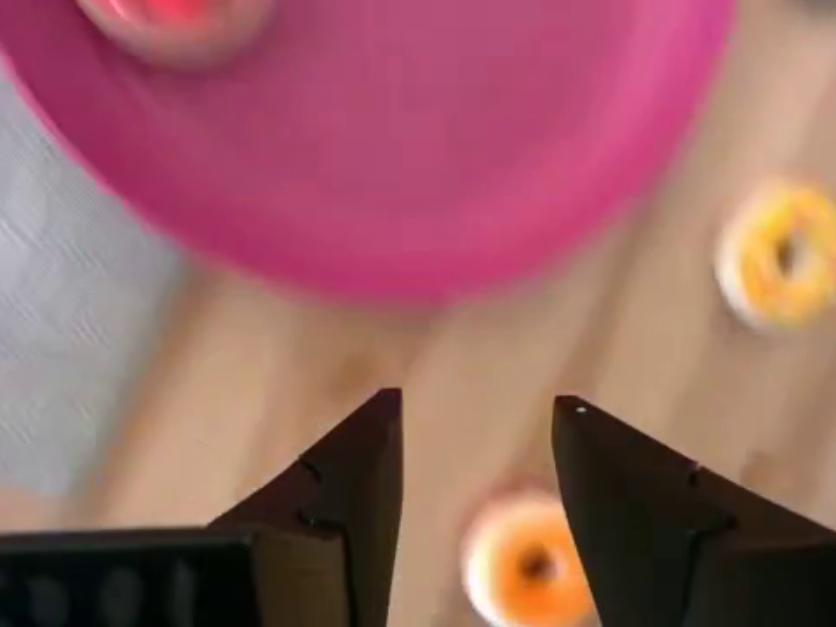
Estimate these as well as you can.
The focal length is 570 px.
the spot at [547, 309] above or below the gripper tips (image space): above
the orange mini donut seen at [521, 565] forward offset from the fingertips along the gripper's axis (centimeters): 6.7
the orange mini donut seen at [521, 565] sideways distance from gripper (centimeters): right 2.2
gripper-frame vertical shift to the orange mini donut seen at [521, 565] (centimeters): down 10.0
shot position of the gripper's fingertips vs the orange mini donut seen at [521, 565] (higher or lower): higher
